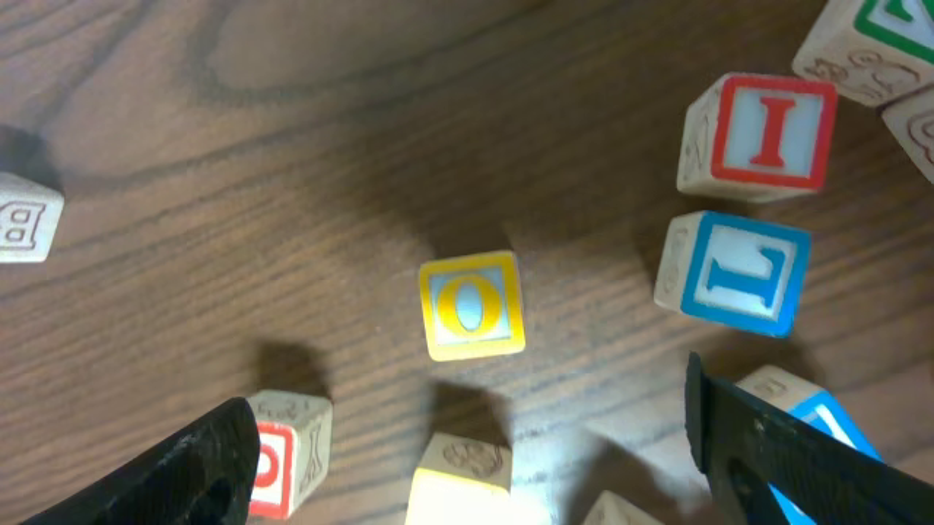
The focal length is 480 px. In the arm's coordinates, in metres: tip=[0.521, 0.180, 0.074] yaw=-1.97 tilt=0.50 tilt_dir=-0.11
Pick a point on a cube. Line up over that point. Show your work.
Cube: pixel (761, 118)
Where the gripper would land: (496, 366)
Gap right in the image ≈ 0.076 m
Gap up in the image ≈ 0.077 m
Image right, in the arm's axes = (cos(yaw), sin(yaw)) = (cos(-1.97), sin(-1.97)) = (-0.389, -0.921)
Image up, in the arm's axes = (-sin(yaw), cos(yaw)) = (0.921, -0.389)
Move = gap right × image right + gap up × image up = 0.076 × (-0.389, -0.921) + 0.077 × (0.921, -0.389) = (0.041, -0.100) m
Target = tip + move = (0.521, 0.180) + (0.041, -0.100) = (0.562, 0.080) m
Length of the move = √(0.041² + (-0.100)²) = 0.108 m
Already lined up (within 0.02 m)? 0.108 ≥ 0.02, so no
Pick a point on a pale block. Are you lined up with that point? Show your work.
Pale block: pixel (31, 203)
Where the gripper would land: (496, 366)
Gap right in the image ≈ -0.183 m
Gap up in the image ≈ 0.061 m
Image right, in the arm's axes = (cos(yaw), sin(yaw)) = (cos(-1.97), sin(-1.97)) = (-0.389, -0.921)
Image up, in the arm's axes = (-sin(yaw), cos(yaw)) = (0.921, -0.389)
Move = gap right × image right + gap up × image up = -0.183 × (-0.389, -0.921) + 0.061 × (0.921, -0.389) = (0.127, 0.145) m
Target = tip + move = (0.521, 0.180) + (0.127, 0.145) = (0.648, 0.325) m
Length of the move = √(0.127² + 0.145²) = 0.193 m
Lined up (within 0.02 m)? 0.193 ≥ 0.02, so no
